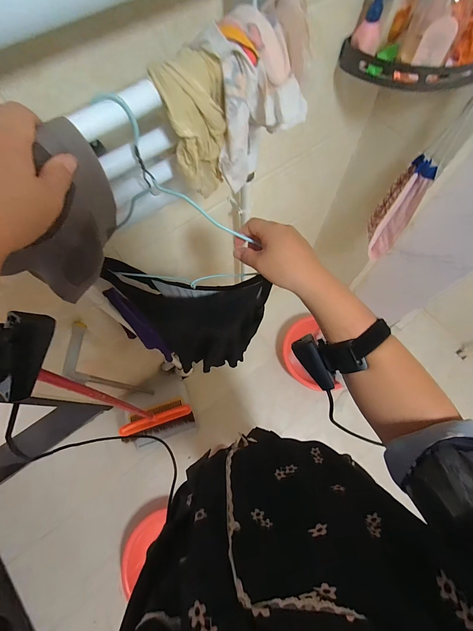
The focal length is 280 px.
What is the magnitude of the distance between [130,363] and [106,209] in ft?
3.273

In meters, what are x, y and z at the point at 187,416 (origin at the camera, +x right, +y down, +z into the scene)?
(-0.223, 0.462, 1.280)

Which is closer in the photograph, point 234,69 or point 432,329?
point 234,69

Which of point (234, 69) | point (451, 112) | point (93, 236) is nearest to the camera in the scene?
point (234, 69)

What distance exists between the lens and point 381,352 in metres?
0.304

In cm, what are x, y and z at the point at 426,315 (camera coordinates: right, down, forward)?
(93.9, -0.1, 139.1)

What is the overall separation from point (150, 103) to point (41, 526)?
1.562 m

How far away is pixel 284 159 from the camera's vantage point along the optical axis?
70.3 cm

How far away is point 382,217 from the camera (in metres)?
0.890

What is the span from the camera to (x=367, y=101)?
0.772 metres

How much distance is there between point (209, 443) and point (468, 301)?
4.284 ft

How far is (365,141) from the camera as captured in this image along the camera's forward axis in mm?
846

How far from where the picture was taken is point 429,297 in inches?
51.65

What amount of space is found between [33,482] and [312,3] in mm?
1712

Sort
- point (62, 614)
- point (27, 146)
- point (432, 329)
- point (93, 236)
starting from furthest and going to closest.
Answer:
point (432, 329) → point (62, 614) → point (93, 236) → point (27, 146)

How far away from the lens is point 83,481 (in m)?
1.203

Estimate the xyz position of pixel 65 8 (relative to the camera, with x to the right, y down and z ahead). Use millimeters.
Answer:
(-155, -279, 256)

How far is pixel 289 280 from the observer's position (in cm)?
32.6

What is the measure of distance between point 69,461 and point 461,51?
1.731m

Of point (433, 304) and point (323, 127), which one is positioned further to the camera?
point (433, 304)

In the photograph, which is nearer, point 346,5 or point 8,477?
point 346,5

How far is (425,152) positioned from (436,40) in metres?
0.280

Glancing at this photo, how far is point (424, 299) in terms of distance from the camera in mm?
1337
